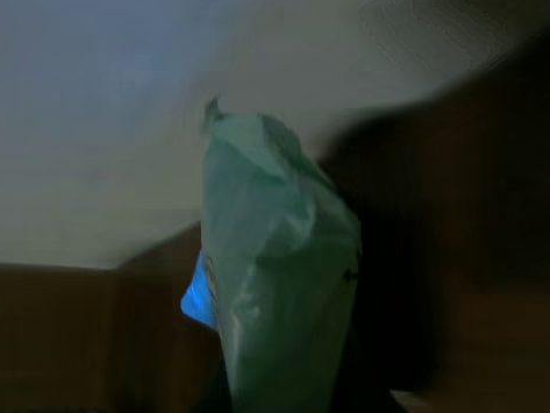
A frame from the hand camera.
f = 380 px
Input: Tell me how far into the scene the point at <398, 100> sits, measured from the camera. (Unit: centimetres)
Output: 21.8
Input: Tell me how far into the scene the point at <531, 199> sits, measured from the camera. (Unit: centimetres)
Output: 16.7
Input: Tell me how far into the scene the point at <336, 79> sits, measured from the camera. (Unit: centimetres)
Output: 19.9
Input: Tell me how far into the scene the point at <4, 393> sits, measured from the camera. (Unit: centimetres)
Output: 73.7
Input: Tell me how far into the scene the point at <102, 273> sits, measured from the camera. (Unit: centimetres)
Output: 86.8
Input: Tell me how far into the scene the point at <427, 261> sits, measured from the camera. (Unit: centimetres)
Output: 20.6
